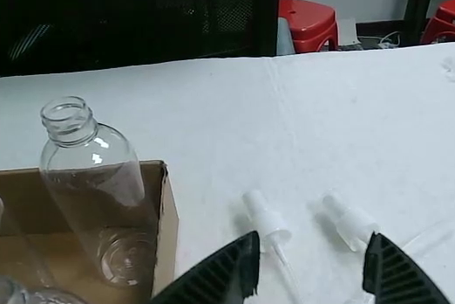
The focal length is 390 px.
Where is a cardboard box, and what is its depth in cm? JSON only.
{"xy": [22, 189], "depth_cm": 24.1}
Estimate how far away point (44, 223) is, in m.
0.259
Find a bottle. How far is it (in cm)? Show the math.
Location: (90, 164)
Edge pixels: (62, 211), (140, 170)
Apparent size = sqrt((140 - 62)^2 + (211 - 170)^2) = 88 px
Physical size ≈ 4.3 cm
Depth = focal length * physical size / apparent size = 390 * 4.3 / 88 = 19.1 cm
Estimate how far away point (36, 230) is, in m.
0.262
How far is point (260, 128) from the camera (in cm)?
36.0
